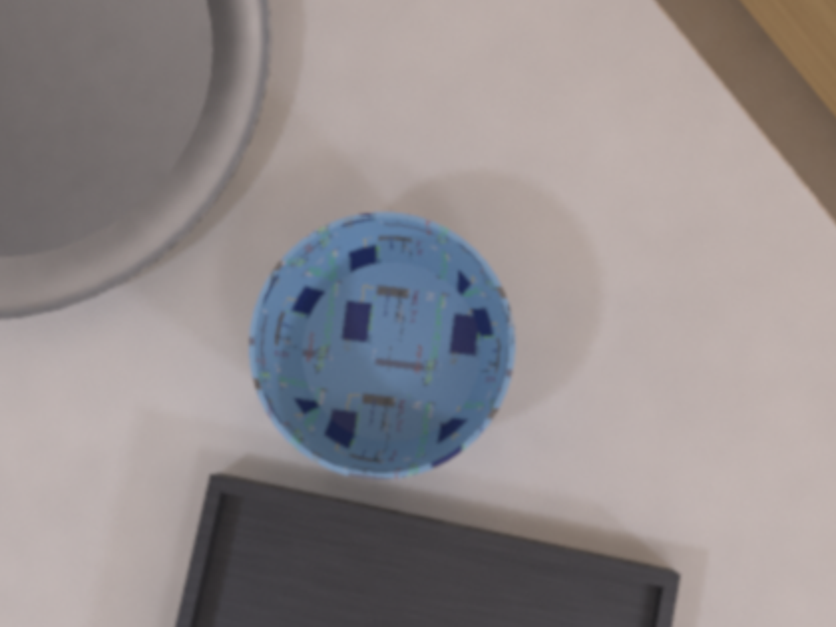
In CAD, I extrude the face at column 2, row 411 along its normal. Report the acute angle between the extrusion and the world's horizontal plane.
90°
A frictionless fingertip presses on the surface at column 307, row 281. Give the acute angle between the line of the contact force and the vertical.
74°
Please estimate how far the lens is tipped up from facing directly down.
6°
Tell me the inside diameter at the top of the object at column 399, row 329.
10.8 centimeters
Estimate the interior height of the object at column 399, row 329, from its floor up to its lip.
5.4 centimeters
